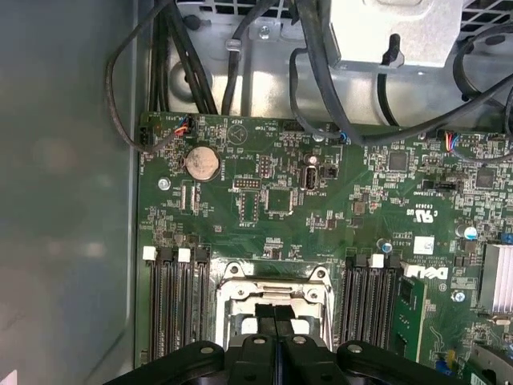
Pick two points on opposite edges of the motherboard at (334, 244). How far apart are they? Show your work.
Physical size: about 23.1 cm
Endpoints: (137, 238), (498, 250)
Size in pixels = sqrt((498 - 137)^2 + (250 - 238)^2) = 361 px
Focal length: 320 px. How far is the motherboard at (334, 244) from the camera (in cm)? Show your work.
Distance from the camera = focal length * physical size / size in pixels = 320 * 23.1 / 361 = 20.5 cm
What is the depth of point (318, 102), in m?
0.21
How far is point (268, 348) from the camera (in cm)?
10.7
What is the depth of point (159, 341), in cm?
20.8
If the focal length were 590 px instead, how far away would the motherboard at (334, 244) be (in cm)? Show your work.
Distance from the camera = focal length * physical size / size in pixels = 590 * 23.1 / 361 = 37.8 cm
